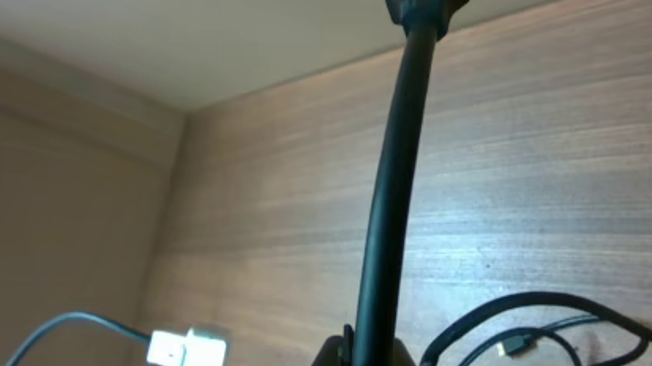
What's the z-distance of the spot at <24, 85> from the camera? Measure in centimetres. 86
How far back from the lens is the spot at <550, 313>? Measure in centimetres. 40
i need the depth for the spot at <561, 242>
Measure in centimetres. 41
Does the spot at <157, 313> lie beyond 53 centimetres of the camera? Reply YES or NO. YES
